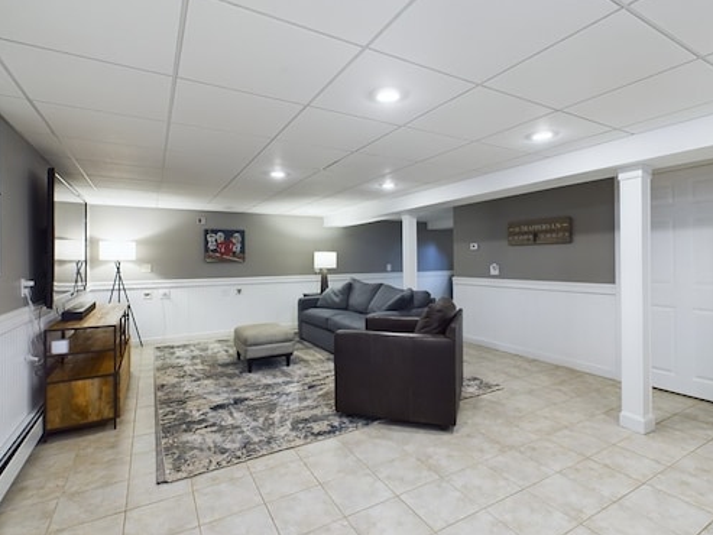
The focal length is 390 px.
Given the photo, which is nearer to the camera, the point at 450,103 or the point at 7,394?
the point at 450,103

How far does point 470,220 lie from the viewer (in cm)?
590

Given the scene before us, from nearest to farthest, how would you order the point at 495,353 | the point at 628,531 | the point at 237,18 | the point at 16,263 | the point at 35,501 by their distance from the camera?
the point at 237,18, the point at 628,531, the point at 35,501, the point at 16,263, the point at 495,353

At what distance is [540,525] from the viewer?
80.5 inches

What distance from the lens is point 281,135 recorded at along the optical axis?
2.81 metres

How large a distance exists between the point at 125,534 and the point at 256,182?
11.0 ft

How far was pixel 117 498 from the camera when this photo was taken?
7.78 feet

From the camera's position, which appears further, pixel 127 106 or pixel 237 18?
pixel 127 106

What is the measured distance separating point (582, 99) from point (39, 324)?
13.7 ft

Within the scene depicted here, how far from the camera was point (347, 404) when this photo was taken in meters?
3.38

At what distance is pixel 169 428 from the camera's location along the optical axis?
3.25 metres

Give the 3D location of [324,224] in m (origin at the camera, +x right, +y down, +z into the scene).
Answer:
(-0.61, -0.88, 7.80)

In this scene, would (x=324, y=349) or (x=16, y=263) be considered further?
(x=324, y=349)

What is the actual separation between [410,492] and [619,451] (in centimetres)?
156

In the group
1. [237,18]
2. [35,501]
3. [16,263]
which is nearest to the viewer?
[237,18]

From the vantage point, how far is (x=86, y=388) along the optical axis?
312 centimetres

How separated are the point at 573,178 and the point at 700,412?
223 cm

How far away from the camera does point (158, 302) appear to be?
648 centimetres

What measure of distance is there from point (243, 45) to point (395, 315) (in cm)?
349

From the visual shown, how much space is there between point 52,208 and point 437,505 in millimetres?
3346

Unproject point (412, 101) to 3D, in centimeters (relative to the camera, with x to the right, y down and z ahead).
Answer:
(33, -97, 220)

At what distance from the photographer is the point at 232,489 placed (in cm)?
241

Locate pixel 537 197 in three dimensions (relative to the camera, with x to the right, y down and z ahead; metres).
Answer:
(2.31, -0.91, 4.85)
